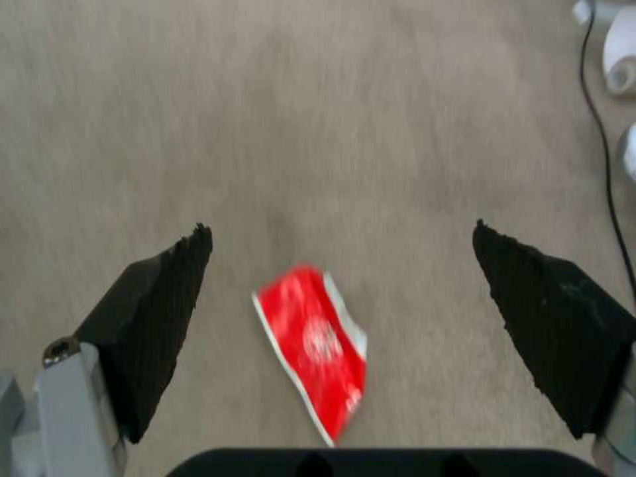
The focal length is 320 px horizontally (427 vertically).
What distance separates the red packet near [315, 338] from the camera? Measure in millimeters.
~388 mm.

I need to know which of the spot at pixel [483, 29] and the spot at pixel [169, 207] is farther from the camera.
The spot at pixel [483, 29].

How far from the camera would you say the spot at pixel [576, 85] is? Measure in millimeters.
~739 mm.

Distance from the red packet near [315, 338] to the spot at pixel [576, 85]? Measure in millimeters.
~775 mm.

Who's closer to the camera, the spot at pixel [554, 75] or the spot at pixel [89, 45]?
The spot at pixel [89, 45].

Estimate how far from the lens the spot at pixel [5, 131] is. Measure in millimeters.
~469 mm.

Tell me the distance between the camera and the spot at pixel [147, 118]. Measure in millimeters.
~515 mm.

